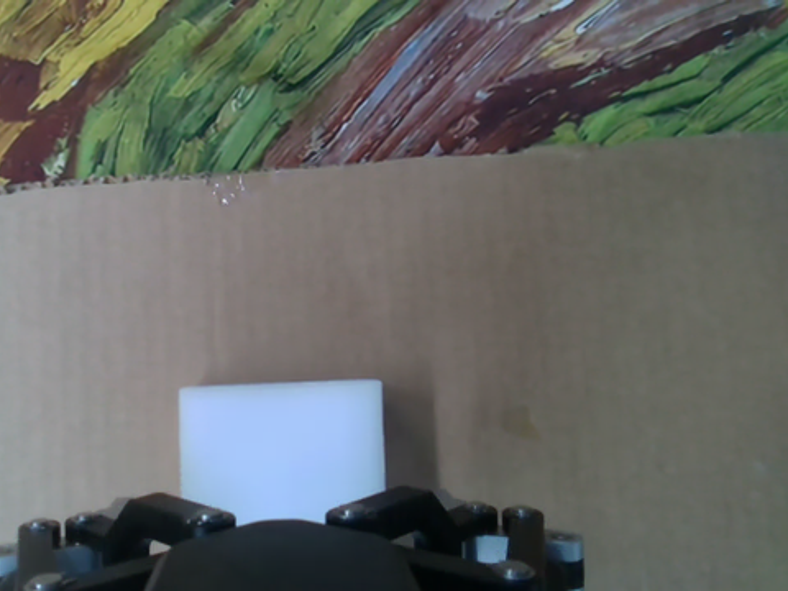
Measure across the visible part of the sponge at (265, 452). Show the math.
Real size: about 6.7 cm
Edge pixels: (179, 455), (382, 449)
Size in the image = sqrt((382 - 179)^2 + (455 - 449)^2) = 203 px
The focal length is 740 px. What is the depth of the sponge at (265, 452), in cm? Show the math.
Depth = focal length * real size / size in the image = 740 * 6.7 / 203 = 24.4 cm
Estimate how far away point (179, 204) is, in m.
0.288
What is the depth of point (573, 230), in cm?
28.6
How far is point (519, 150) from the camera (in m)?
0.293
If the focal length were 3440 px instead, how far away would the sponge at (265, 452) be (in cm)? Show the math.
Depth = focal length * real size / size in the image = 3440 * 6.7 / 203 = 113.5 cm
